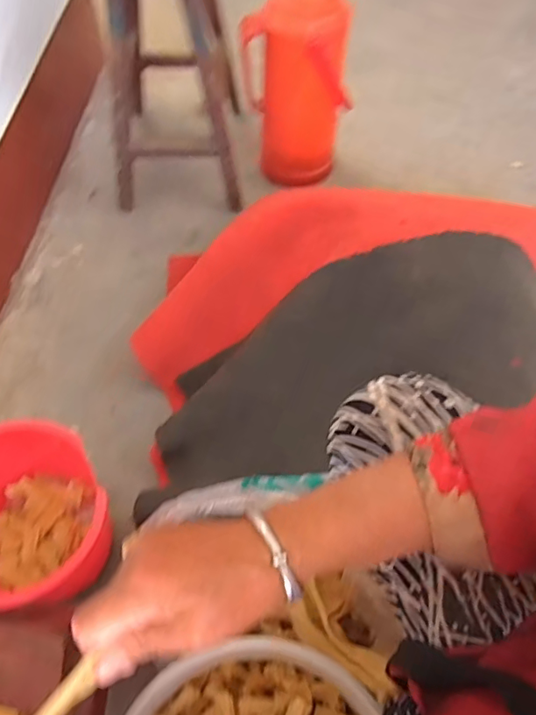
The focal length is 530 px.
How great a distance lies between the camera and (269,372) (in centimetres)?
77.8

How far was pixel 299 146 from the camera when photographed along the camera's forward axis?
1.185 metres

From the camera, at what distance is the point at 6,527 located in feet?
2.406

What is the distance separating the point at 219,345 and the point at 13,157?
610mm

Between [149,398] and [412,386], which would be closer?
[412,386]

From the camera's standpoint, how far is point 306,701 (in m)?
0.457

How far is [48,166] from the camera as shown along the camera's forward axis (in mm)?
1163

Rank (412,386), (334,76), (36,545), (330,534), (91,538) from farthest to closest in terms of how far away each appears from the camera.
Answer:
1. (334,76)
2. (36,545)
3. (91,538)
4. (412,386)
5. (330,534)

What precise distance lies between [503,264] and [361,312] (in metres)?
0.223

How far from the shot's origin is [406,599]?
404mm

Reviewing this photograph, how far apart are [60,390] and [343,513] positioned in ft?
2.360

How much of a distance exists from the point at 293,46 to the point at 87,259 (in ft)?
1.768

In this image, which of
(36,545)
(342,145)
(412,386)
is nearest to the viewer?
(412,386)

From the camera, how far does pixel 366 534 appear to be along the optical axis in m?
0.291

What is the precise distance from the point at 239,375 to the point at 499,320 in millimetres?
374

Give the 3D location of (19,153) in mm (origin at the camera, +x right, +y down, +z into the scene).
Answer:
(-495, -385, 1115)

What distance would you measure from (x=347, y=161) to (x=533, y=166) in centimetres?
40.9

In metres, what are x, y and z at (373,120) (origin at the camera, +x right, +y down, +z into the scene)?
(0.228, -0.502, 1.287)

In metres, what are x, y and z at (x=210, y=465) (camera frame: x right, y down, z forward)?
(-0.089, 0.172, 0.788)

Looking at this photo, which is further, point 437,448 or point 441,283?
point 441,283

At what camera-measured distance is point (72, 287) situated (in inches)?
41.82

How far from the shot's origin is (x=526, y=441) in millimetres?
299

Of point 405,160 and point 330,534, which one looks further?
point 405,160
